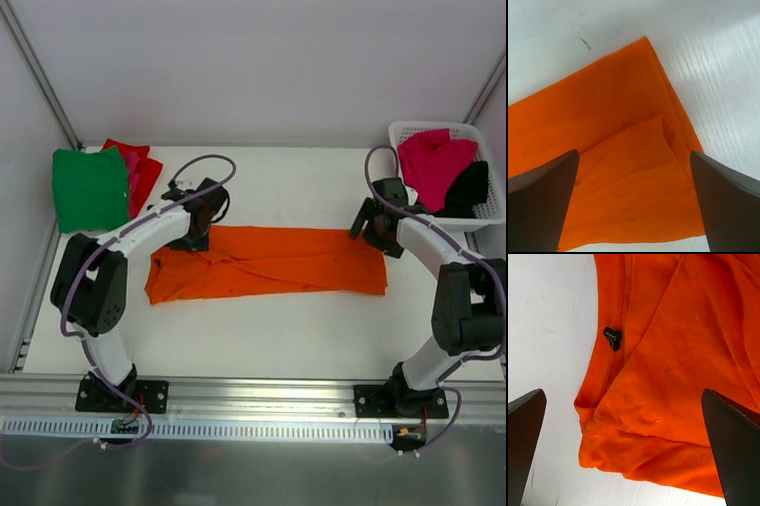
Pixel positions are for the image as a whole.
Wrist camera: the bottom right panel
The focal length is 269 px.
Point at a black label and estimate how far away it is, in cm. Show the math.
Pixel: (612, 337)
Edge pixels: (608, 327), (620, 346)
Span in the image = √((620 - 608)² + (346 - 327)²) = 22 px
True span ≈ 1.8 cm
Depth = focal length · true span / span in the image = 269 · 1.8 / 22 = 22.0 cm
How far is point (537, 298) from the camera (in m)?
0.246
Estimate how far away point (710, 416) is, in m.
0.138
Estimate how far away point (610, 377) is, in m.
0.238
